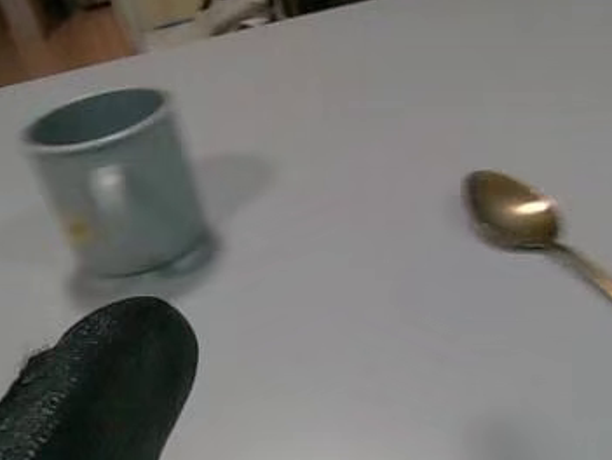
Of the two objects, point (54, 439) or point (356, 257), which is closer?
point (54, 439)

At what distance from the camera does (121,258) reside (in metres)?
0.365

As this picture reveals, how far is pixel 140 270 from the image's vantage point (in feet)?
1.230

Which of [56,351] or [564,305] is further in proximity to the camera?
[564,305]

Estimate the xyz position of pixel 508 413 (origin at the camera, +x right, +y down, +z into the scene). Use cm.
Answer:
(7.7, 7.0, 26.4)

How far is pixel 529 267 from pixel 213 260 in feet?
0.545

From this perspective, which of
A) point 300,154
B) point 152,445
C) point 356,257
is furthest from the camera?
point 300,154

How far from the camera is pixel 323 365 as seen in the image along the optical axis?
1.006ft

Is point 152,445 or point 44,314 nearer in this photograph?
point 152,445

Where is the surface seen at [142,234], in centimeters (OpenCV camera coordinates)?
(-8.0, 0.3, 36.0)

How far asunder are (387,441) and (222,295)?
0.130 metres

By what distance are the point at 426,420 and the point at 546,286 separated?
94 mm

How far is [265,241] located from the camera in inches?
15.69

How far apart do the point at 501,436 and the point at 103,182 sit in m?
0.211

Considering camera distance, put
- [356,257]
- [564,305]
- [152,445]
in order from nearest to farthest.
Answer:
[152,445] < [564,305] < [356,257]

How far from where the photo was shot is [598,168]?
0.396m

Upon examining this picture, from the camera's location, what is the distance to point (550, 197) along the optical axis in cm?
38.1

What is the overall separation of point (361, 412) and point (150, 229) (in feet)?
0.488

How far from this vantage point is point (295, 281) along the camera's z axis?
0.361 metres

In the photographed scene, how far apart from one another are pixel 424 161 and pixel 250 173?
0.370 ft

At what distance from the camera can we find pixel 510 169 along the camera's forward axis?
1.355 ft

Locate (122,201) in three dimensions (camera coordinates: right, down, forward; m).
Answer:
(-0.086, -0.013, 0.348)

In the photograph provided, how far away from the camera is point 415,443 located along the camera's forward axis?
26.2 centimetres
